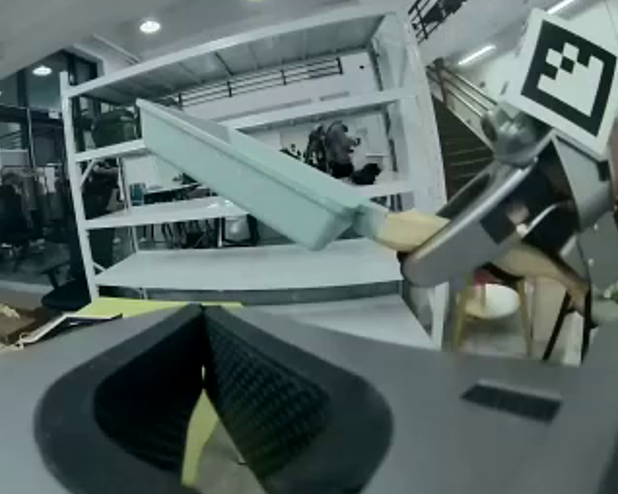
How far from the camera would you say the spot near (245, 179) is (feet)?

Around 0.6 ft.

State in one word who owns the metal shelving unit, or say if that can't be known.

Unknown

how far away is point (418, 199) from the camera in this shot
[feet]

Around 6.1 ft.

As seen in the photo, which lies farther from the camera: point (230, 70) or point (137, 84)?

Point (230, 70).

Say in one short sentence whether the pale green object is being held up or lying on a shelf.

The pale green object is being held up in the air.

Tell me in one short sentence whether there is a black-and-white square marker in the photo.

Yes, there is a black-and-white square marker at the upper right.

